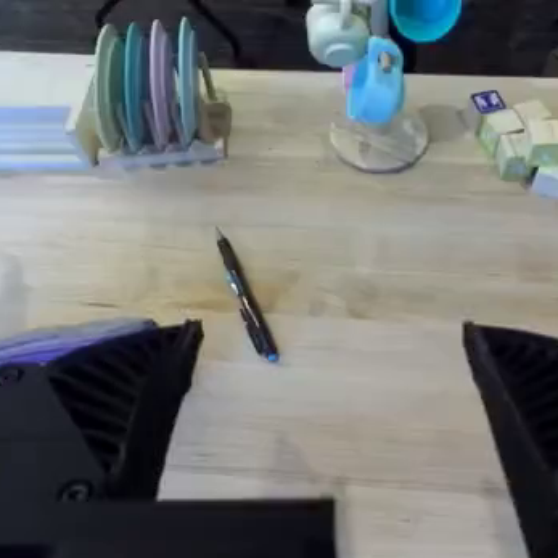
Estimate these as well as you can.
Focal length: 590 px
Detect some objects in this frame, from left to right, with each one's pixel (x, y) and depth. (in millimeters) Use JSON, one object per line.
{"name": "colorful plate", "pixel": [108, 132], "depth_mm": 548}
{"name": "colorful plate", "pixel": [135, 69], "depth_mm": 521}
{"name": "colorful plate", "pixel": [161, 79], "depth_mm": 523}
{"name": "colorful plate", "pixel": [188, 73], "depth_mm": 523}
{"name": "black pen", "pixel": [261, 338], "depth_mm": 485}
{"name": "white cup", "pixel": [338, 37], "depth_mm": 488}
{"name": "lego brick", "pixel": [500, 123], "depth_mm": 575}
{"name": "lego brick", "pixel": [512, 166], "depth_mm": 561}
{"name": "lego brick", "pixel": [528, 111], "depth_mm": 574}

